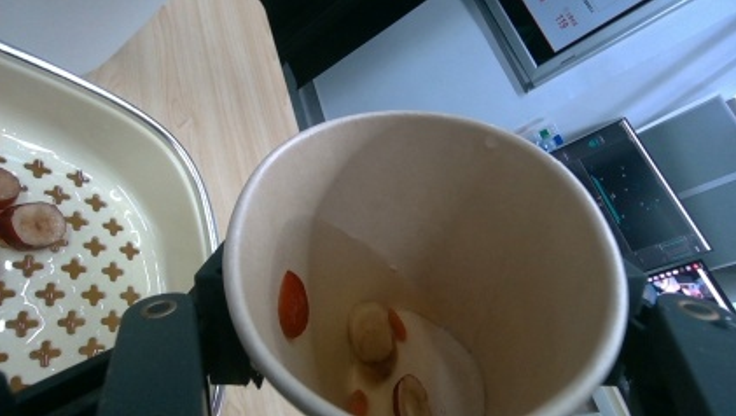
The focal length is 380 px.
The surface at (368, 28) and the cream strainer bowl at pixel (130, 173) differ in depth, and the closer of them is the cream strainer bowl at pixel (130, 173).
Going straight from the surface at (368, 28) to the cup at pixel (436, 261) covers 62.6 inches.
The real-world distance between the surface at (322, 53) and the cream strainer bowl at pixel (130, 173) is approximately 61.8 inches.
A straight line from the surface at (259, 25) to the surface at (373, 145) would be 21.6 inches long.
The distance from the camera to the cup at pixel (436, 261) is 4.8 inches.
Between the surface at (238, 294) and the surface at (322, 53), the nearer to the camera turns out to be the surface at (238, 294).
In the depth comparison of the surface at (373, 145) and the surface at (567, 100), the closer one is the surface at (373, 145).
